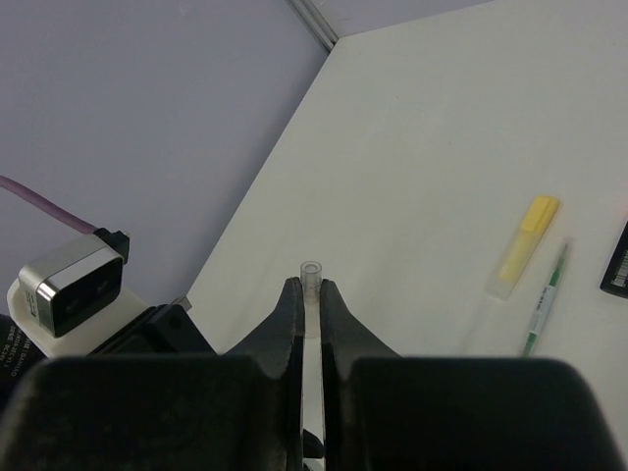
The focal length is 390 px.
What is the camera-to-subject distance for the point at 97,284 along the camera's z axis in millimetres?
200

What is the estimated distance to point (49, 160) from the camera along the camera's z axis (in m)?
0.591

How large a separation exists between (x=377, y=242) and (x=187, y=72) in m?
0.477

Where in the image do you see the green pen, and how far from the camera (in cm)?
(545, 305), 35.3 cm

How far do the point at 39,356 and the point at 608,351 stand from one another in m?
0.418

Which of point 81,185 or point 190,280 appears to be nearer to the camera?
point 81,185

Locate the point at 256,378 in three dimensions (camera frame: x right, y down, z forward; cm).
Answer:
(-0.7, 1.6, 4.4)

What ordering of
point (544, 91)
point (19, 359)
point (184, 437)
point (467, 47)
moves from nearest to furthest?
1. point (184, 437)
2. point (19, 359)
3. point (544, 91)
4. point (467, 47)

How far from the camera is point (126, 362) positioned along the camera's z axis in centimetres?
3.5

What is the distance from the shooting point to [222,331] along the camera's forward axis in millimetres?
630

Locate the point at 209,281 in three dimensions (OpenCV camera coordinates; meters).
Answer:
(-0.204, 0.078, 0.722)

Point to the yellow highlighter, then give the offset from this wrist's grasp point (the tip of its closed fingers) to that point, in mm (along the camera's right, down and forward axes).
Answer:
(525,246), offset (210, -12, 234)

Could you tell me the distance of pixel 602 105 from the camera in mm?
411

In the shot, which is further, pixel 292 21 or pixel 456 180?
pixel 292 21

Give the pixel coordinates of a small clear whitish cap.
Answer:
(311, 274)

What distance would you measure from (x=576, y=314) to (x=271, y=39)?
0.734 m

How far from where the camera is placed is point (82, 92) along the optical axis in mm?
599

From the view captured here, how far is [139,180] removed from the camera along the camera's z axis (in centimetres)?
68.3

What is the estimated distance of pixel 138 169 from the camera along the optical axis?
679 mm

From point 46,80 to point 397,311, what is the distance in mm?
604
